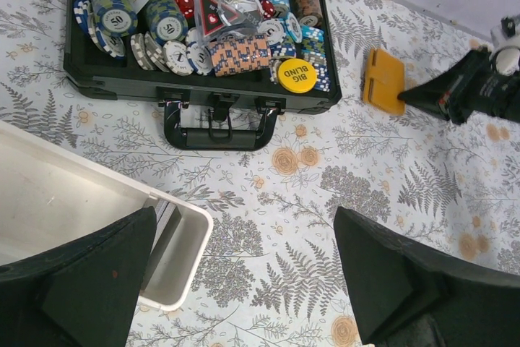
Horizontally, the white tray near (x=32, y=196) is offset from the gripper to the left.
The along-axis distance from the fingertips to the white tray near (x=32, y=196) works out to 0.098 m.
